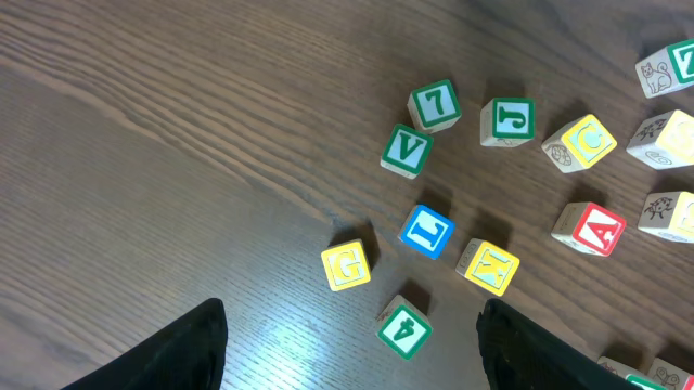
Operator: From this view, does the yellow block at (345, 264) appear narrower than 0.5in? Answer yes or no.
Robot: no
Operator: Does the cube at (432, 103) measure more than 2.9in in width? Answer yes or no.
Robot: no
Operator: which way does the yellow block at (345, 264) move in the image to get to the cube at (432, 103), up or down?
Robot: up
